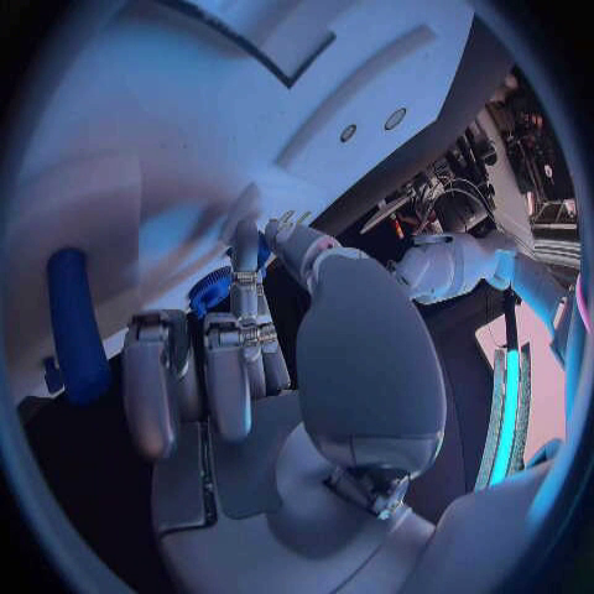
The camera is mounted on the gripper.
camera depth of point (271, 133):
7 cm.
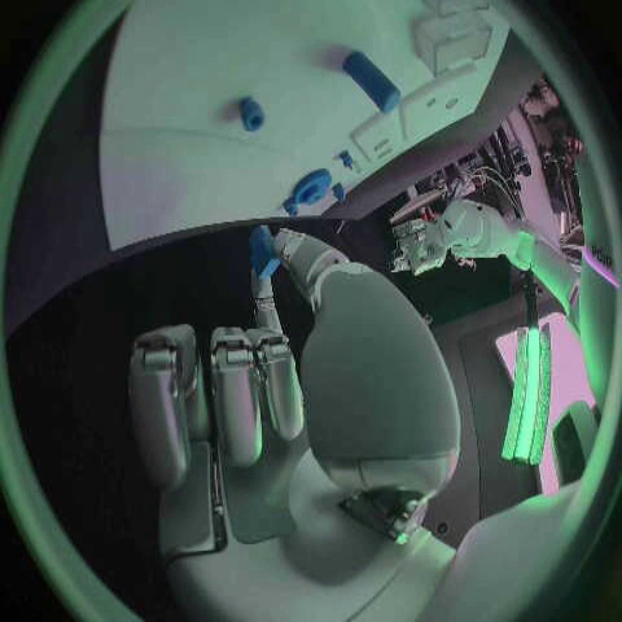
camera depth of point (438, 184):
112 cm.
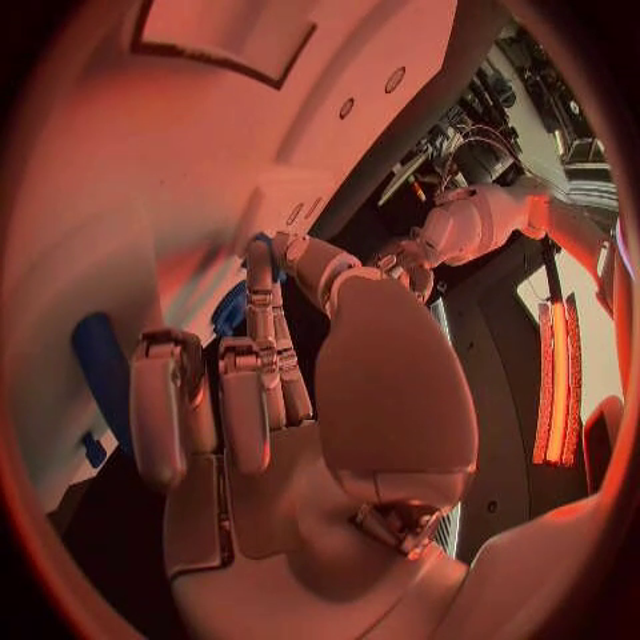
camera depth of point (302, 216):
18 cm.
